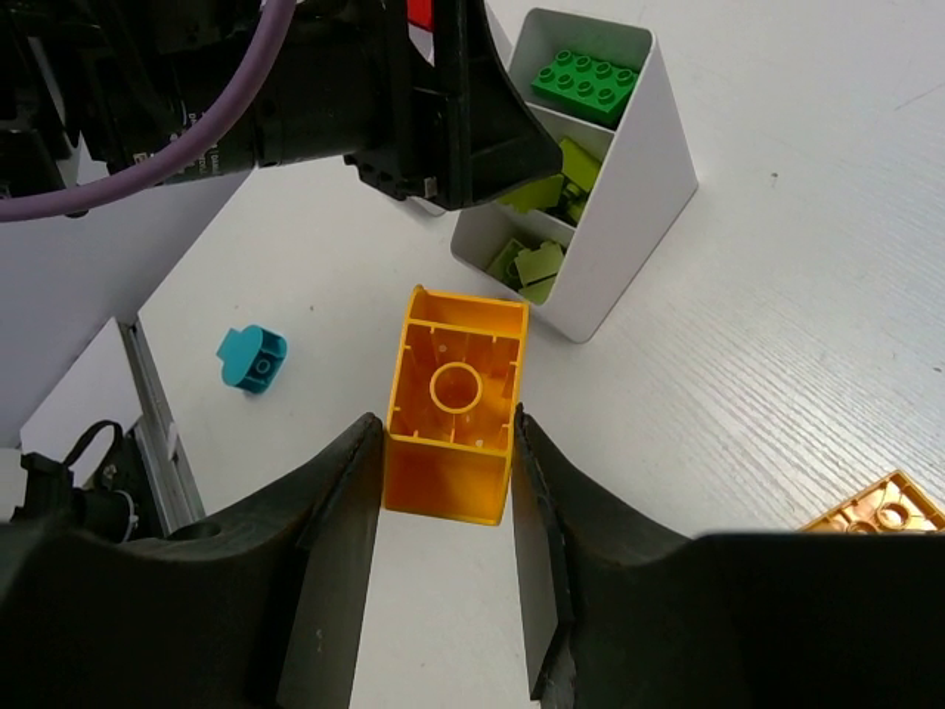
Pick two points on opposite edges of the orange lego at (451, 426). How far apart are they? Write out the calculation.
Real size ≈ 6.1 cm
Edges: (439, 516), (470, 297)
Size in the image = √((470 − 439)² + (516 − 297)²) = 221 px
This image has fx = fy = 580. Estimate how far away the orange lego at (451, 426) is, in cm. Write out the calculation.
Distance = focal length × real size / size in the image = 580 × 6.1 / 221 = 16.0 cm
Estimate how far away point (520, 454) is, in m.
0.119
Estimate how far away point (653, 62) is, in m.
0.295
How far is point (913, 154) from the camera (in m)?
0.336
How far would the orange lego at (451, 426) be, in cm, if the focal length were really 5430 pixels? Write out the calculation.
Distance = focal length × real size / size in the image = 5430 × 6.1 / 221 = 149.9 cm
